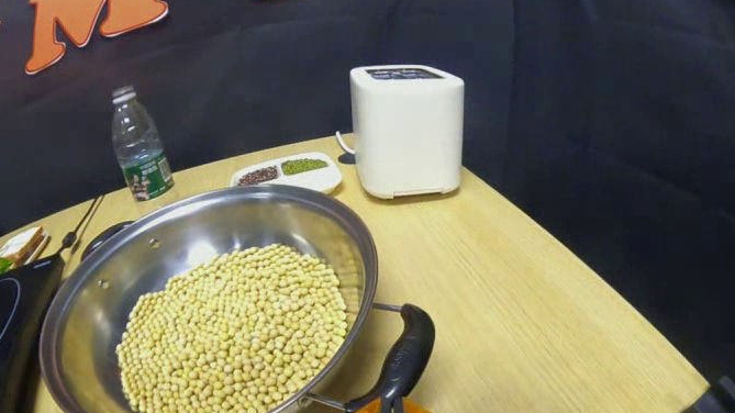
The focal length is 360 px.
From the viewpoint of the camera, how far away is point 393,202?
1.443 feet

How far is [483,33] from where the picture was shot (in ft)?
2.521

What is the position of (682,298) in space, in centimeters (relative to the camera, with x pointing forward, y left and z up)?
(52.1, -69.9, -19.9)

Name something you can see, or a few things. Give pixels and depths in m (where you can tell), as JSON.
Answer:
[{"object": "white appliance", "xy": [408, 129], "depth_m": 0.386}, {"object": "sandwich", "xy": [10, 249]}, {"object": "wide steel pot", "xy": [122, 282], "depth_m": 0.270}, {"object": "small divided dish", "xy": [287, 170], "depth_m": 0.530}, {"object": "water bottle", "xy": [140, 145]}]

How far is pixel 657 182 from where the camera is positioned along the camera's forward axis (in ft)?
1.837

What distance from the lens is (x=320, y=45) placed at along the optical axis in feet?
2.286

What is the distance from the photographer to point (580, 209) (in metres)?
0.773

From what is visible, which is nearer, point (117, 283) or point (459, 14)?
point (117, 283)

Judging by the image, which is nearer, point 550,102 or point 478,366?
point 478,366

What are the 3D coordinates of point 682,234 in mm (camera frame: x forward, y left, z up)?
(516, -655, -36)

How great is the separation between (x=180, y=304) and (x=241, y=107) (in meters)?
0.567

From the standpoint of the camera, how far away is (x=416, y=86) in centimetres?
36.6

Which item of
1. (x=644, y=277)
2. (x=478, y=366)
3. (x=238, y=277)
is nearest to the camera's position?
(x=478, y=366)

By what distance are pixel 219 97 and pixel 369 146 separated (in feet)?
1.507

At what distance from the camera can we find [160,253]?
0.307m

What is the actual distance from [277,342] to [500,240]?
0.249m

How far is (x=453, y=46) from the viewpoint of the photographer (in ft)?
2.533

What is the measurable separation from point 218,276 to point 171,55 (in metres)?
0.585
